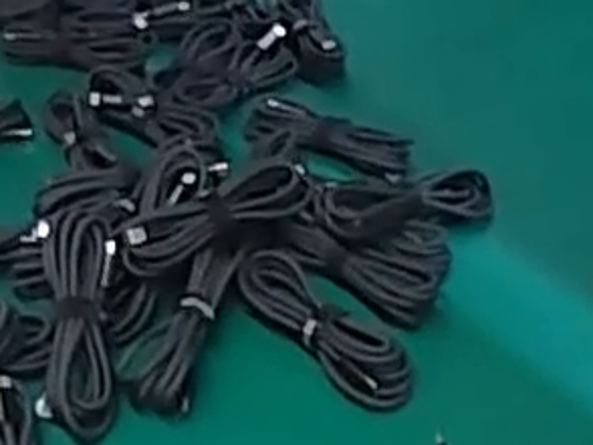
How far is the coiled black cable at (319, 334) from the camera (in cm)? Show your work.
Edges: (239, 265), (408, 396)
Physical span ~ 10.9 cm
Span in the image = sqrt((408 - 239)**2 + (396 - 265)**2) = 214 px
Focal length ~ 1210 px
Distance from the camera = focal length * physical span / span in the image = 1210 * 10.9 / 214 = 61.6 cm
